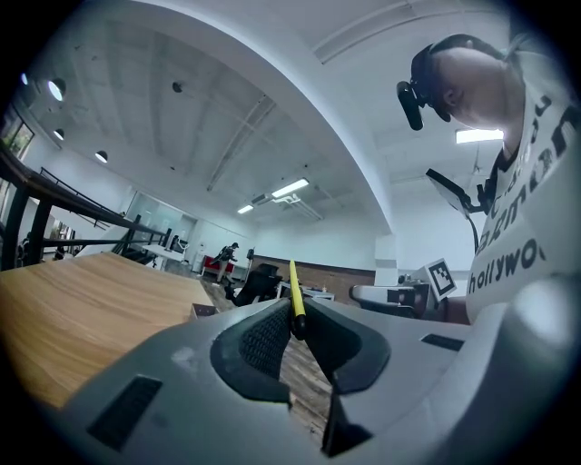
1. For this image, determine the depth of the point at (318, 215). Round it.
391 cm
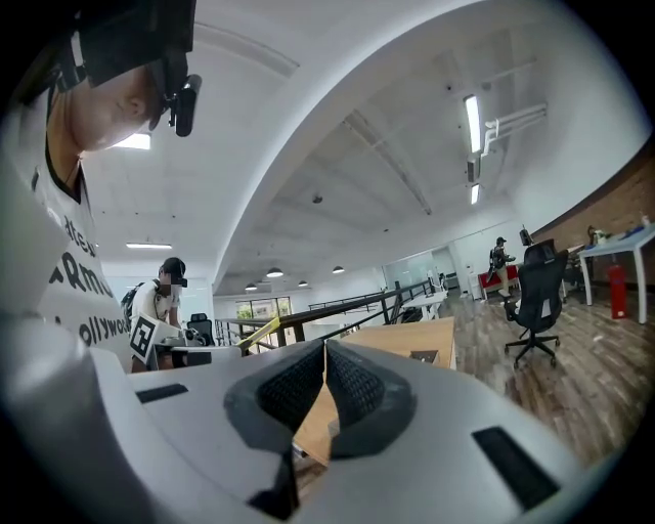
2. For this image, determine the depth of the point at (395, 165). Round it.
276 cm
